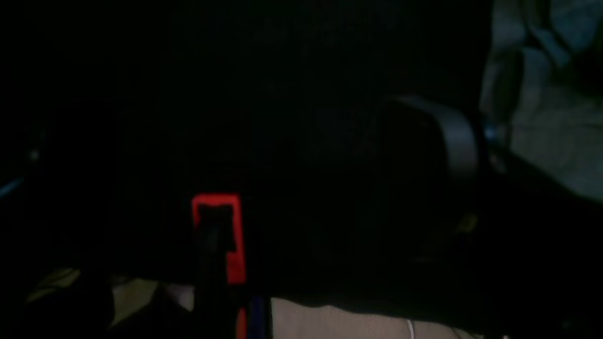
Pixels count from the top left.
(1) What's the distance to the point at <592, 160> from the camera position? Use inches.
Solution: 7.9 inches.
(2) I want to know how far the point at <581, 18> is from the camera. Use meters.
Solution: 0.180 meters.
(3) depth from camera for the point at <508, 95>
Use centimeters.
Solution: 19.7 centimeters.
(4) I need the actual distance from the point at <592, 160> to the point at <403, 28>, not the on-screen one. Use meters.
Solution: 0.110 meters.
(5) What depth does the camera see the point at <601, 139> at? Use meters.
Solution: 0.197 meters.
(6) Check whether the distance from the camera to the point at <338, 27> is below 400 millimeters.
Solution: Yes.
